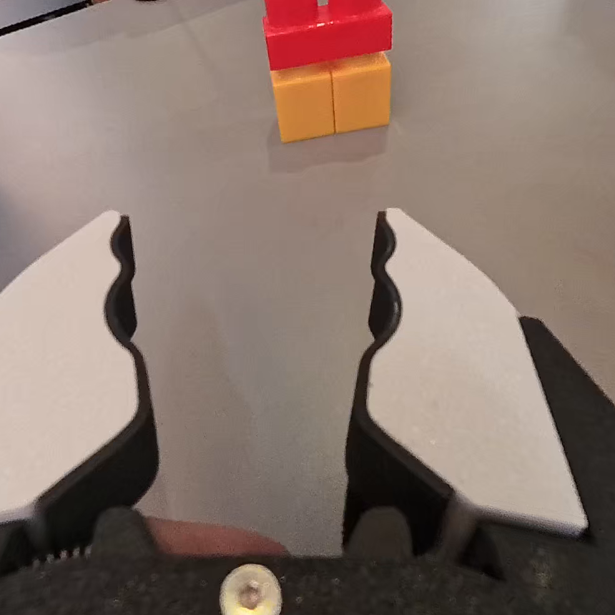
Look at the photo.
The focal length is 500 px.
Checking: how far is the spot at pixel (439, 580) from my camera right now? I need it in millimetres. approximately 56 mm
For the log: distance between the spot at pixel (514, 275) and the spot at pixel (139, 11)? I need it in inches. approximately 16.0 in
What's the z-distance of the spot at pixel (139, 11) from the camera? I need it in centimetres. approximately 42.1 cm
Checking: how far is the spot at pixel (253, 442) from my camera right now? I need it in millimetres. approximately 188 mm
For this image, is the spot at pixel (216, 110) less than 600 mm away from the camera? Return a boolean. true
